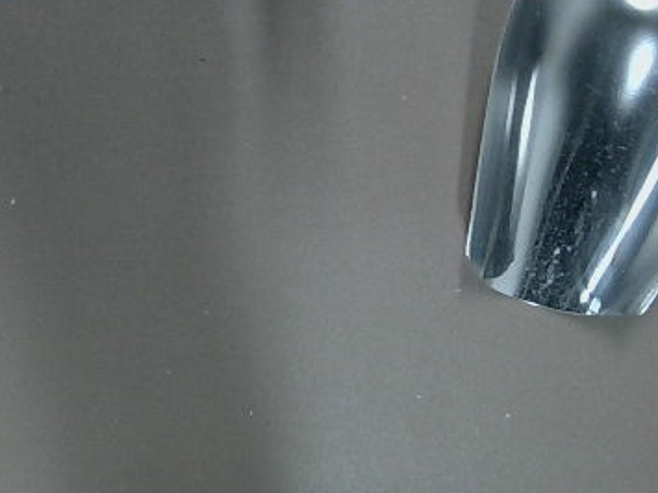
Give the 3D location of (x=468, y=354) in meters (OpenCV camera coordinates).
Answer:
(0.055, 0.043, 0.337)

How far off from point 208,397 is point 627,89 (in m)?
0.20

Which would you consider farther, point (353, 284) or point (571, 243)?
point (353, 284)

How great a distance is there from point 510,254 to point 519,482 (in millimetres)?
95

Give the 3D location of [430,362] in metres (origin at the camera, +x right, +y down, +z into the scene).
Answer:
(0.040, 0.046, 0.337)

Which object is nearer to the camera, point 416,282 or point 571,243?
point 571,243

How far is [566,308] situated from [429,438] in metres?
0.07

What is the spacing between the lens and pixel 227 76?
0.33 meters

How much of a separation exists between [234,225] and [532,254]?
114 mm

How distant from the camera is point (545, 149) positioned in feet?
1.00

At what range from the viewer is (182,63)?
325 millimetres

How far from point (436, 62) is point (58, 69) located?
0.471ft

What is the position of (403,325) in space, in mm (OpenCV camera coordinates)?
(29, 31, 336)

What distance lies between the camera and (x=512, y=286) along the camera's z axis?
324 mm

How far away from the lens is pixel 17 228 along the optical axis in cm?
33.5

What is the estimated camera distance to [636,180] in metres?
0.30

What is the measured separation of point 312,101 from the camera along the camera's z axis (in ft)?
1.07

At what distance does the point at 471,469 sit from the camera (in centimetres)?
34.2

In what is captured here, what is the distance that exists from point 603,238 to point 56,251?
0.680 feet

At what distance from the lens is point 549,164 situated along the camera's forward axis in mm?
307

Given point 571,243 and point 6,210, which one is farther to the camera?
point 6,210
